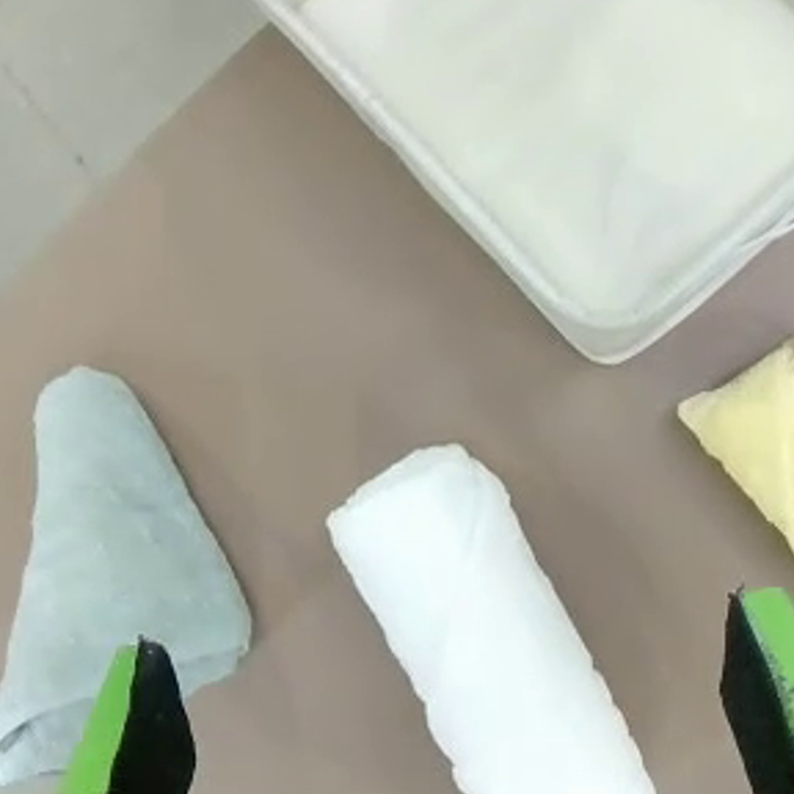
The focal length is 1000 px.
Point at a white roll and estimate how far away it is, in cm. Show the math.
Pixel: (527, 729)
Edges: (422, 702), (572, 628)
Span in the image = √((572 − 422)² + (702 − 628)²) = 167 px
Actual span ≈ 7.8 cm
Distance from the camera = focal length × actual span / span in the image = 1000 × 7.8 / 167 = 46.7 cm
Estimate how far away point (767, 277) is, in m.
0.475
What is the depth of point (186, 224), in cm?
56.3
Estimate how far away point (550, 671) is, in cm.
43.1
